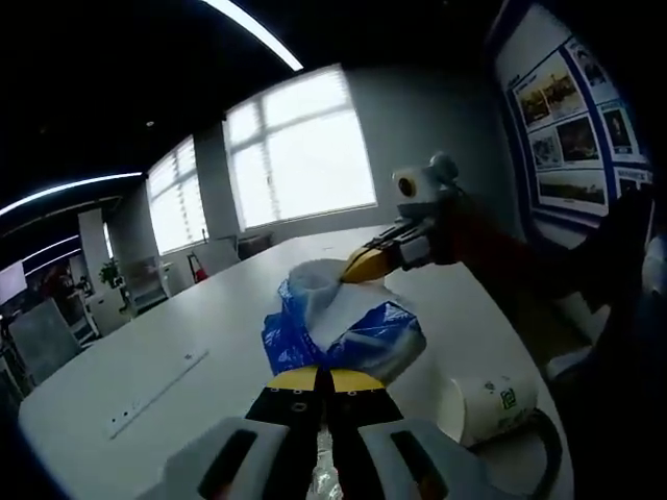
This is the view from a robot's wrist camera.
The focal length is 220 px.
<question>checking depth order, the spot at pixel (x=189, y=195) or the spot at pixel (x=473, y=393) nearer the camera?</question>
<answer>The spot at pixel (x=473, y=393), I think.</answer>
<question>checking depth order, the spot at pixel (x=319, y=348) or the spot at pixel (x=195, y=241) nearer the camera?</question>
<answer>The spot at pixel (x=319, y=348), I think.</answer>
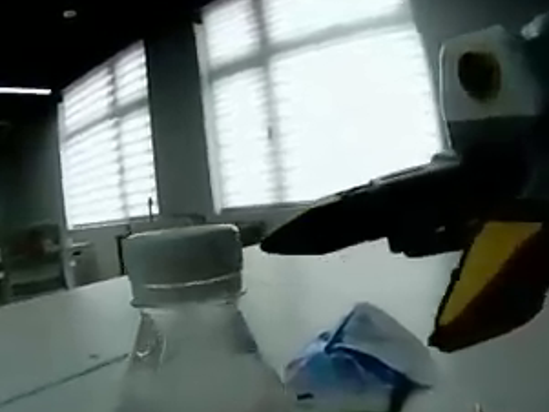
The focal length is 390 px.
<question>checking depth order, the spot at pixel (x=17, y=201) or the spot at pixel (x=309, y=22) nearer the camera?</question>
<answer>The spot at pixel (x=309, y=22), I think.</answer>
<question>checking depth order, the spot at pixel (x=531, y=159) or the spot at pixel (x=435, y=13) nearer the camera?</question>
<answer>The spot at pixel (x=531, y=159), I think.</answer>
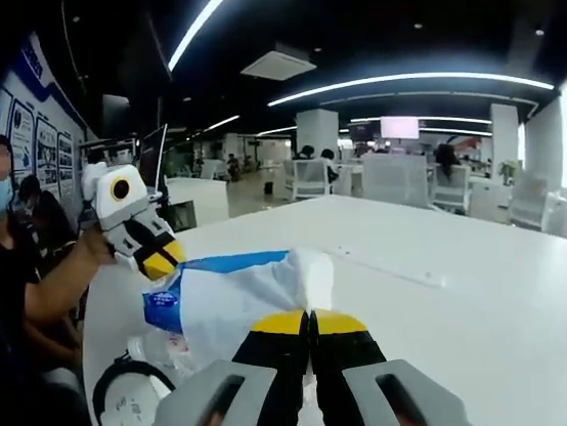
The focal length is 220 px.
<question>checking depth order, the spot at pixel (x=365, y=49) or the spot at pixel (x=169, y=141) nearer the camera?</question>
<answer>The spot at pixel (x=365, y=49), I think.</answer>
<question>checking depth order, the spot at pixel (x=338, y=69) or the spot at pixel (x=257, y=230) nearer the camera?</question>
<answer>The spot at pixel (x=257, y=230), I think.</answer>
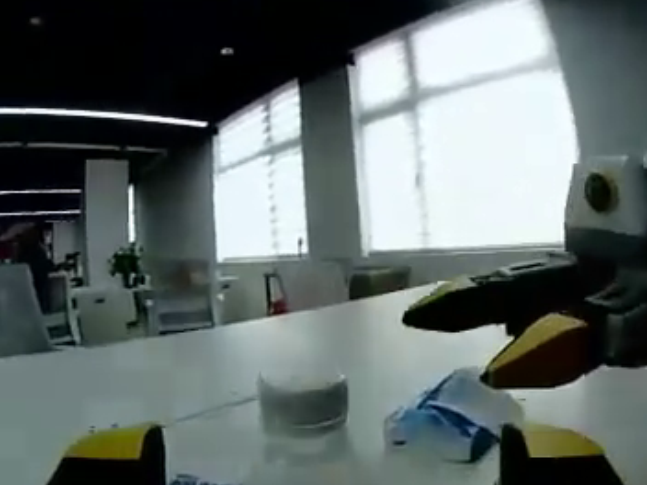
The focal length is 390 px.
<question>checking depth order, the spot at pixel (x=260, y=278) or the spot at pixel (x=620, y=63) nearer the camera?</question>
<answer>The spot at pixel (x=620, y=63), I think.</answer>
<question>checking depth order, the spot at pixel (x=475, y=267) or the spot at pixel (x=280, y=267) nearer the camera?</question>
<answer>The spot at pixel (x=280, y=267), I think.</answer>
